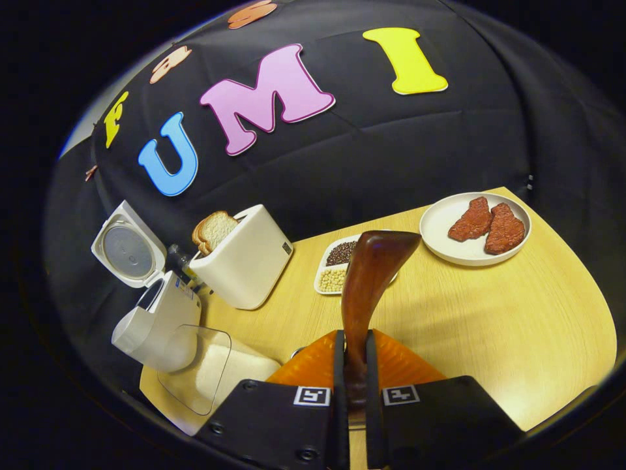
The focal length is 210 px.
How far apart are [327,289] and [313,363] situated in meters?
0.260

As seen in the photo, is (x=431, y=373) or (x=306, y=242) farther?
(x=306, y=242)

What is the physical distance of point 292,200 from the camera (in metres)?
0.629

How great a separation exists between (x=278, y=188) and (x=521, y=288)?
631mm

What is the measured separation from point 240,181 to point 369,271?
2.075ft

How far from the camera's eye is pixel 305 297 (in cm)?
37.1

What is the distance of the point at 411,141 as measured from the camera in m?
0.447

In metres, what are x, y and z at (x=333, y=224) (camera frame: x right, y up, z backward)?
(0.063, 0.036, -0.647)

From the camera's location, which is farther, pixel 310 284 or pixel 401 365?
pixel 310 284

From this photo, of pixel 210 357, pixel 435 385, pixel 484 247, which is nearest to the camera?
pixel 435 385

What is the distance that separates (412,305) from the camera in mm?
238

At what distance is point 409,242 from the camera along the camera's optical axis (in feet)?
0.278

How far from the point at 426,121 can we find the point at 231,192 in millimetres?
637

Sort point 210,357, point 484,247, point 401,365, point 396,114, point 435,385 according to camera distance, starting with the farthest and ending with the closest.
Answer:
point 396,114
point 210,357
point 484,247
point 401,365
point 435,385

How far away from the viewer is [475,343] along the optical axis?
14.4 centimetres

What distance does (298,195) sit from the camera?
0.614 m

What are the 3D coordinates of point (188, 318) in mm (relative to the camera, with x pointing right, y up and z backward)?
(-317, -221, -403)

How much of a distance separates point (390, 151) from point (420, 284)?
0.398m

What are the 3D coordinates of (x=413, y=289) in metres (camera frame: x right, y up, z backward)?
(0.139, -0.088, -0.260)

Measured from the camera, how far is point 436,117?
38.7cm

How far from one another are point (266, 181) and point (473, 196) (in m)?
0.550

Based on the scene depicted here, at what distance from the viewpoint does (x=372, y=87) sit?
384 mm

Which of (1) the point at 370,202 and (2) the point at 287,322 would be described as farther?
(1) the point at 370,202
